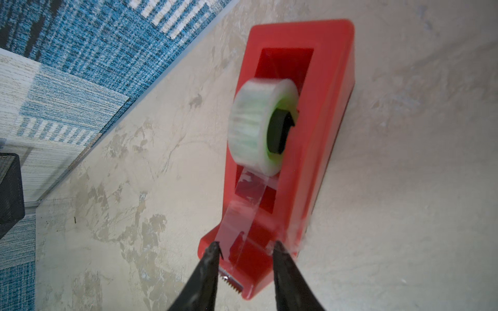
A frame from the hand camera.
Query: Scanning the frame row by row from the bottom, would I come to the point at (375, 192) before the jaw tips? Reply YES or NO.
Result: NO
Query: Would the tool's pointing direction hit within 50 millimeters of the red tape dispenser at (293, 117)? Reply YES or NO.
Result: NO
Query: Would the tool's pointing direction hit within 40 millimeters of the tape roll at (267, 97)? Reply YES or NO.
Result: NO
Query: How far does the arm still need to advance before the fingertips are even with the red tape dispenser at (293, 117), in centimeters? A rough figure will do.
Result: 3 centimeters
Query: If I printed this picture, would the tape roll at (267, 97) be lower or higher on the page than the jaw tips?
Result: higher
